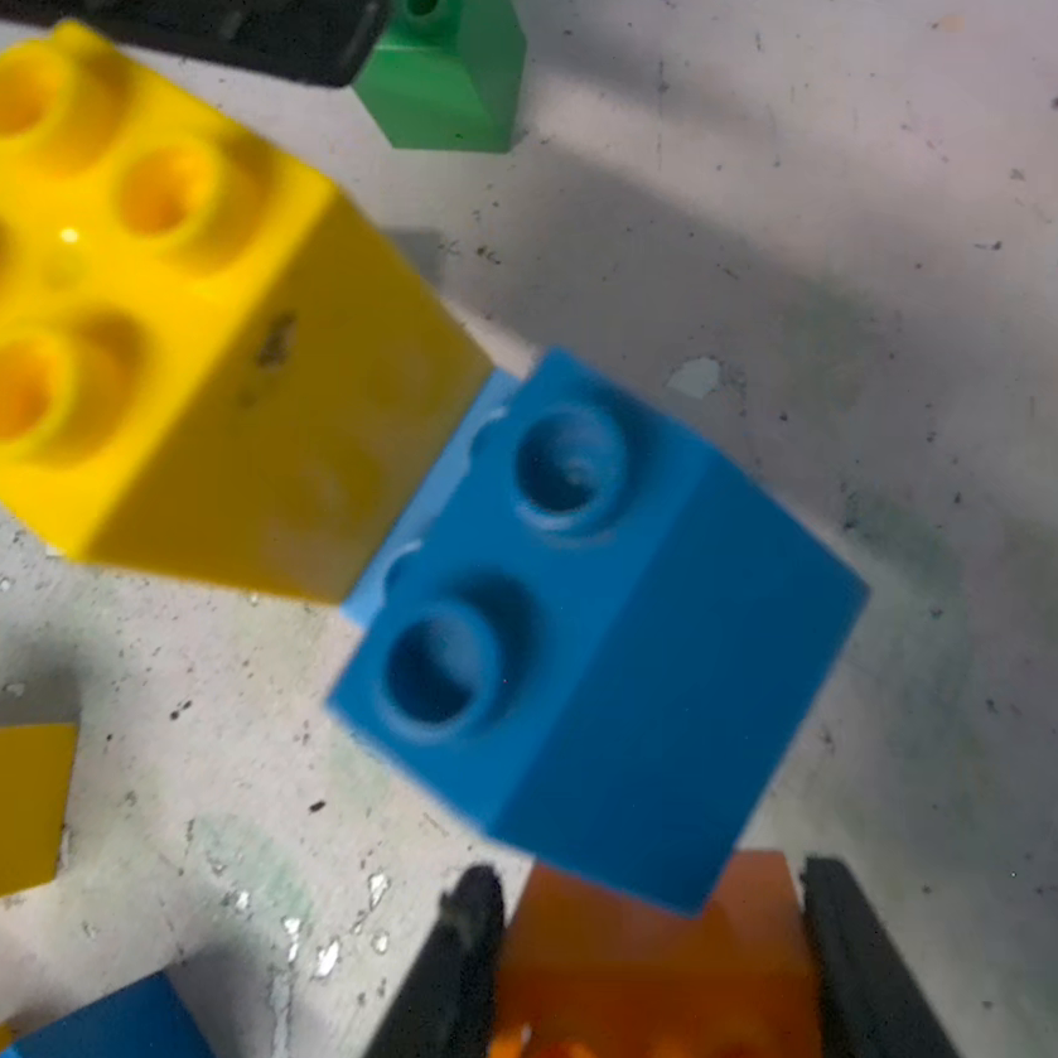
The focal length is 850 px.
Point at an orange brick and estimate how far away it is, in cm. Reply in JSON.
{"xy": [656, 1013], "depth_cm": 7.3}
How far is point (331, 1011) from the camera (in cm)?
17.5
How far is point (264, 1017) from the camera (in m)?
0.18
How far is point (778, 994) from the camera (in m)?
0.07
